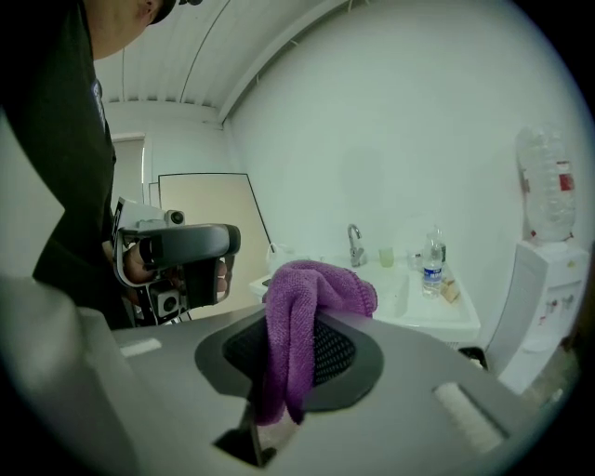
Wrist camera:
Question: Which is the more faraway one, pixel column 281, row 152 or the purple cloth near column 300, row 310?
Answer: pixel column 281, row 152

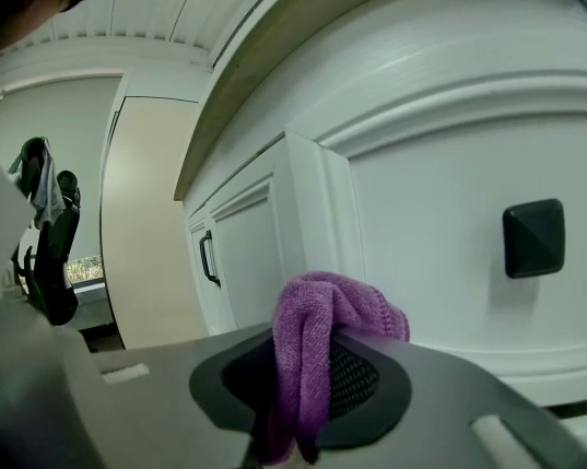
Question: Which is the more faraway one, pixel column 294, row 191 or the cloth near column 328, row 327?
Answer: pixel column 294, row 191

